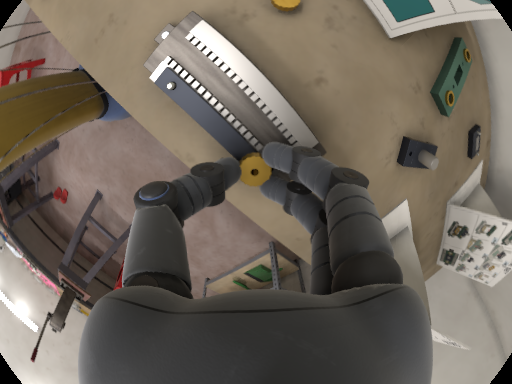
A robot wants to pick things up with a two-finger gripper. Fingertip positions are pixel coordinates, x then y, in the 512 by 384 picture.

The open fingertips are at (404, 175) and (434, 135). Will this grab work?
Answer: Yes

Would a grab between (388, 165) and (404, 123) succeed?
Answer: No

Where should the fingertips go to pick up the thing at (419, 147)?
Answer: [[414, 174], [426, 135]]

